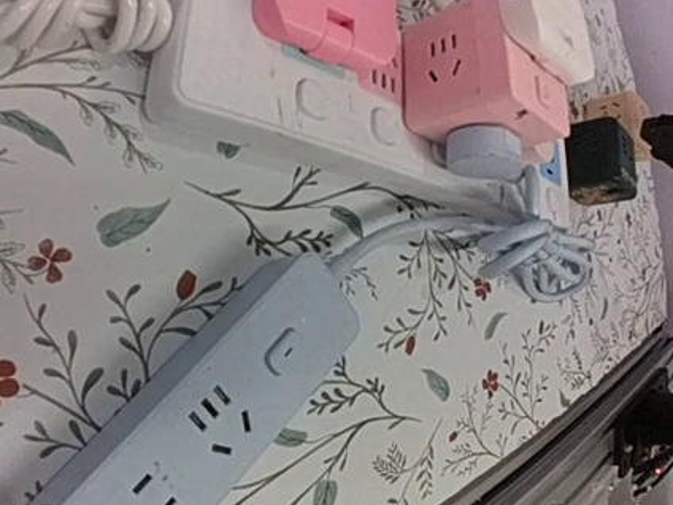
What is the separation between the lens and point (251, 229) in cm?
22.5

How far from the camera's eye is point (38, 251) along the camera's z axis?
0.544 feet

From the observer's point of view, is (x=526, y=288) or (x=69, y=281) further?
(x=526, y=288)

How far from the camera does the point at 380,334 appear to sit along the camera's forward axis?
27.1 cm

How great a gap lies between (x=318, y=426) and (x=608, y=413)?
0.374 m

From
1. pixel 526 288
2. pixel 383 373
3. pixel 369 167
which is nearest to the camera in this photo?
pixel 369 167

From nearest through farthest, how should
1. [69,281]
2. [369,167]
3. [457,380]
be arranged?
[69,281], [369,167], [457,380]

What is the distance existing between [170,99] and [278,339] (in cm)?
9.5

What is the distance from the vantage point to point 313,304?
209 millimetres

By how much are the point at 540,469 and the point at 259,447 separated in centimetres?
28.6

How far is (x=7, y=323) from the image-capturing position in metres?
0.156

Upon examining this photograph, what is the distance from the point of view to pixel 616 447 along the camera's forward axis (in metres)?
0.486

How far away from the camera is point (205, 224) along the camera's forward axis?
0.693 feet

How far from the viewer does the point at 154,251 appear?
0.196m

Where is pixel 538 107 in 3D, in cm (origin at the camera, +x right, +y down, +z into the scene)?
(9.1, -6.5, 22.6)

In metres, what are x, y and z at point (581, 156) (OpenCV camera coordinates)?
(0.205, -0.080, 0.416)

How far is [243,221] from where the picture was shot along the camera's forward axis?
0.223 m

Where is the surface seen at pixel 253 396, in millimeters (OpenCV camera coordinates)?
(-29, 51, 187)

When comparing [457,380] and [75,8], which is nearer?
[75,8]

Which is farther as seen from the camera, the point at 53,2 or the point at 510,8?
the point at 510,8

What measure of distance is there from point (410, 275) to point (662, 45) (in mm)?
651

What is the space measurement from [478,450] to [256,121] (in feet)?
0.809

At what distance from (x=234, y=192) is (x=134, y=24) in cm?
8.1
